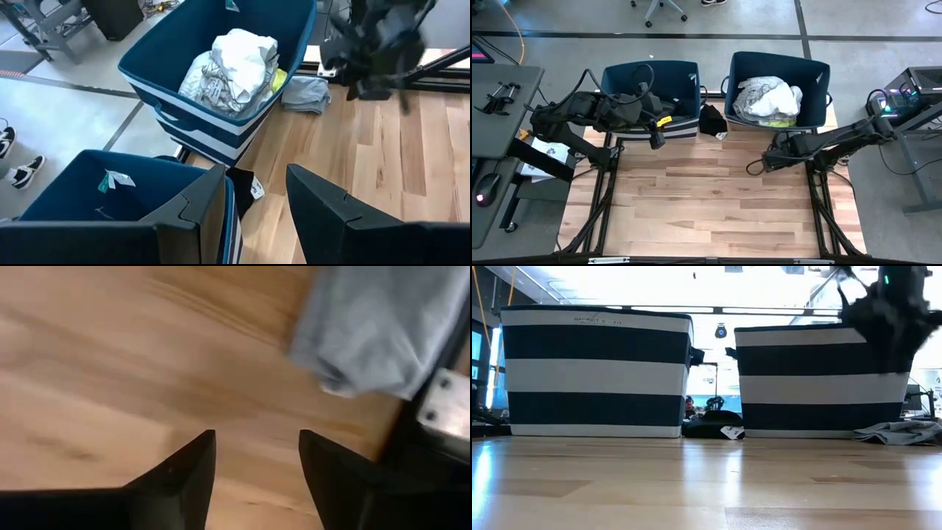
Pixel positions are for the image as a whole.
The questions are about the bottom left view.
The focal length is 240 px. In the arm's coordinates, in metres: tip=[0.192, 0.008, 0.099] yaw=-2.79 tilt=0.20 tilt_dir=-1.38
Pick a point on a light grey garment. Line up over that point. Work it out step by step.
Light grey garment: pixel (375, 332)
Going straight down, the gripper lands at: (247, 397)
Gap right in the image ≈ 0.109 m
Gap up in the image ≈ 0.059 m
Image right, in the arm's axes = (cos(yaw), sin(yaw)) = (cos(-2.79), sin(-2.79)) = (-0.939, -0.344)
Image up, in the arm's axes = (-sin(yaw), cos(yaw)) = (0.344, -0.939)
Move = gap right · image right + gap up · image up = 0.109 · (-0.939, -0.344) + 0.059 · (0.344, -0.939) = (-0.082, -0.093) m
New position = tip + move = (0.192, 0.008) + (-0.082, -0.093) = (0.110, -0.085) m
Length of the move = √((-0.082)² + (-0.093)²) = 0.124 m
Lined up already (within 0.02 m)? 0.124 ≥ 0.02, so no
